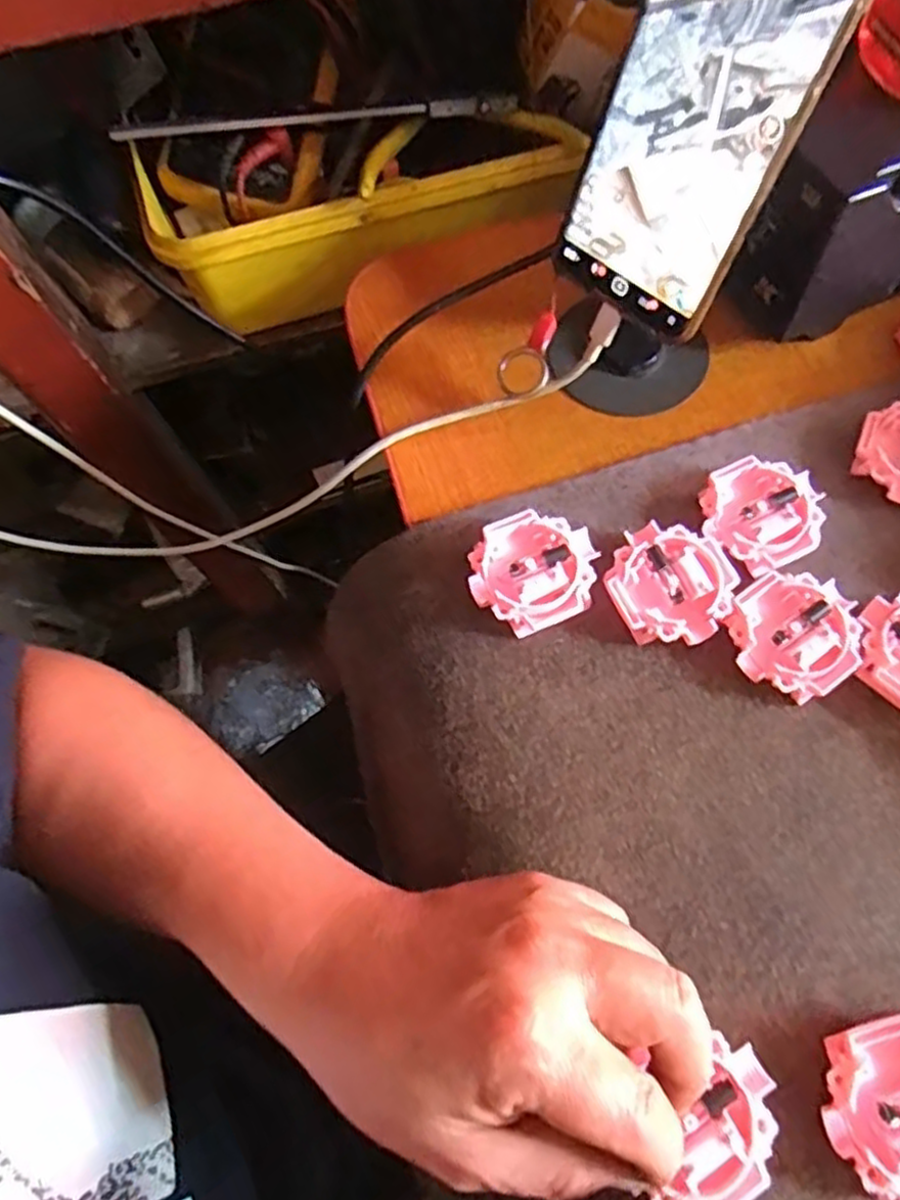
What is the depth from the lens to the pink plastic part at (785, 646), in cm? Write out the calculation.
Edges: (727, 630), (863, 630)
Physical span across the line of sight ≈ 5.7 cm
Apparent span = 863 − 727 = 136 px
Focal length ≈ 740 px
Depth = focal length × physical span / apparent span = 740 × 5.7 / 136 = 31.0 cm
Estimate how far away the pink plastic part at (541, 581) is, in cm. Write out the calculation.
Edges: (468, 577), (596, 576)
Physical span across the line of sight ≈ 5.6 cm
Apparent span = √((596 − 468)² + (577 − 576)²) = 128 px
Depth = focal length × physical span / apparent span = 740 × 5.6 / 128 = 32.4 cm
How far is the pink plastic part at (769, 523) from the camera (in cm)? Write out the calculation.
Edges: (702, 515), (825, 515)
Physical span across the line of sight ≈ 5.6 cm
Apparent span = 825 − 702 = 123 px
Depth = focal length × physical span / apparent span = 740 × 5.6 / 123 = 33.7 cm
